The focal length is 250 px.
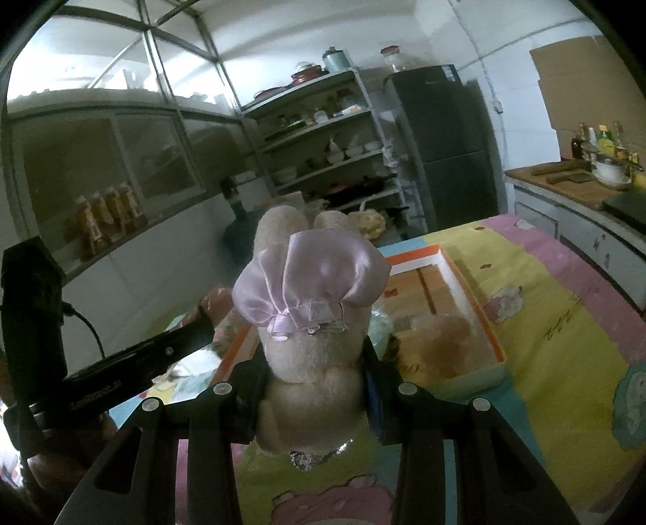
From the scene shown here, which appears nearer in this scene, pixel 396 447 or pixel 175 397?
pixel 396 447

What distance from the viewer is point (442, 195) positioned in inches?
65.92

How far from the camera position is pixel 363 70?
167.1 cm

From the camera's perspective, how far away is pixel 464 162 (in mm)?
1535

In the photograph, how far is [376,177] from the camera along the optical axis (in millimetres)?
1978

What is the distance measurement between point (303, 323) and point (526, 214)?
1.21 m

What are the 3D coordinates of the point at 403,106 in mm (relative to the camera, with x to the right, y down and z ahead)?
(606, -1197, 1386)

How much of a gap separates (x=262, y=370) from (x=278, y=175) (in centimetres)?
209.8

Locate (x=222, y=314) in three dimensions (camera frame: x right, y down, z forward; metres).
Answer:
(-0.071, 0.029, 0.174)

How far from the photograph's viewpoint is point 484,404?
61 millimetres

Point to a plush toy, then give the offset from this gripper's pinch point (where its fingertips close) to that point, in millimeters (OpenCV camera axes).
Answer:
(311, 323), offset (-3, -20, -43)

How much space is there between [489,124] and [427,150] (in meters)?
0.66

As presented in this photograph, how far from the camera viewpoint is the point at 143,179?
80.7 centimetres

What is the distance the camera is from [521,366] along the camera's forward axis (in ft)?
0.50

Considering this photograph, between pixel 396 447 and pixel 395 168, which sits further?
pixel 395 168

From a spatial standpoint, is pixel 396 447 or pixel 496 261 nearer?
pixel 396 447

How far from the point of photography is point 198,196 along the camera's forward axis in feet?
3.81

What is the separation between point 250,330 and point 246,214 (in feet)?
2.90
